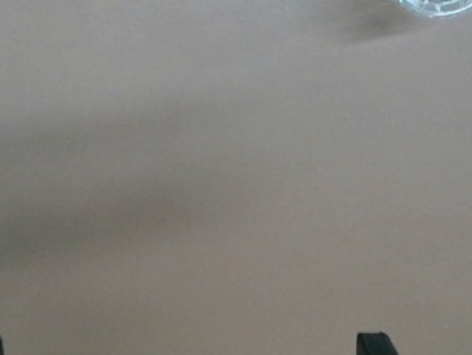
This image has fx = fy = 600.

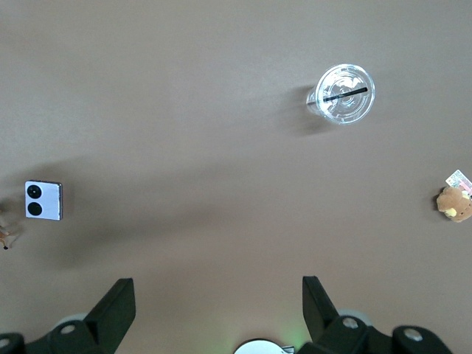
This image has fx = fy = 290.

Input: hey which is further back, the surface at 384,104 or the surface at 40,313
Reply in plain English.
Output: It would be the surface at 40,313.
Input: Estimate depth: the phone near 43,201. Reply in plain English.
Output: The depth is 61.9 centimetres.
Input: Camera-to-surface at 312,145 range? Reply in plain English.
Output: Looks like 61.8 centimetres.
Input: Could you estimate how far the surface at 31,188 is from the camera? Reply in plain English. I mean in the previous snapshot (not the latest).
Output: I'd say 64.2 centimetres.
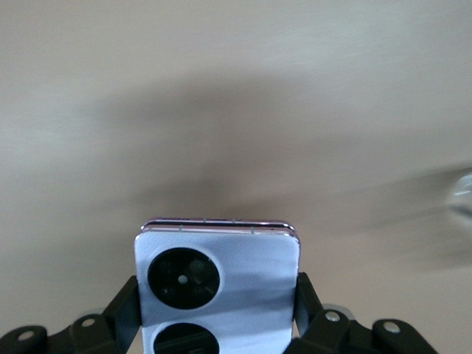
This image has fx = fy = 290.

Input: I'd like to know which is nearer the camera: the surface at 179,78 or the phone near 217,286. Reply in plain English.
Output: Going with the phone near 217,286.
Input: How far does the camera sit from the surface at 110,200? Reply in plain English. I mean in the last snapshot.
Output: Estimated at 27.0 centimetres.
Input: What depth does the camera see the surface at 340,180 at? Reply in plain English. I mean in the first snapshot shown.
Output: About 65.0 centimetres.
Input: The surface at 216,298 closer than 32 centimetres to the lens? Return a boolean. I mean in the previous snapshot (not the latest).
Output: false
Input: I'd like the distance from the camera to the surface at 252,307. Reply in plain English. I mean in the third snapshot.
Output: Roughly 13.9 centimetres.
